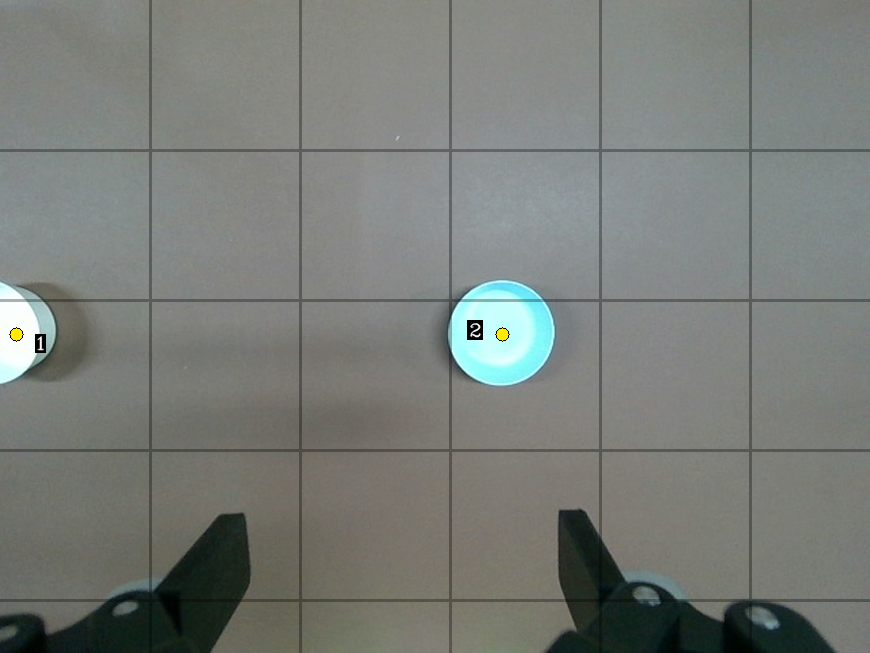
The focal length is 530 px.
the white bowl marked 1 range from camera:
595 mm
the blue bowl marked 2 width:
125 mm
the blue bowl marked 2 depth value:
635 mm
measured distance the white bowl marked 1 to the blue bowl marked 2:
560 mm
